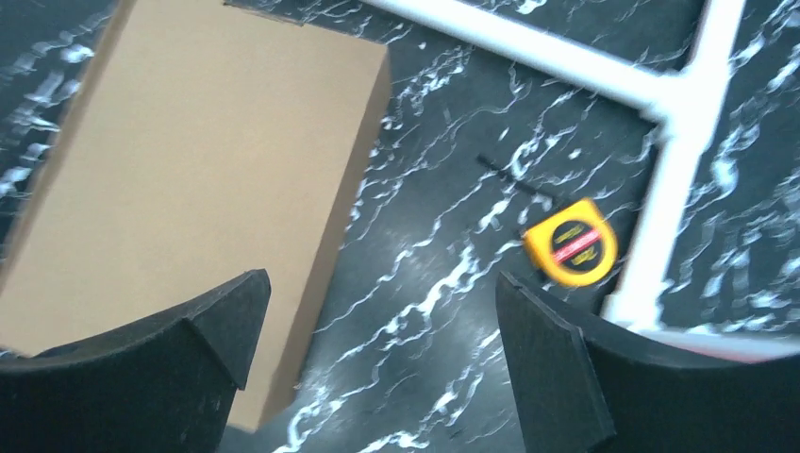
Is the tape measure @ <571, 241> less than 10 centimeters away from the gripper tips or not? No.
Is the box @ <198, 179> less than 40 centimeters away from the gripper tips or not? Yes.
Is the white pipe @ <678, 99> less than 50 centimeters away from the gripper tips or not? Yes.
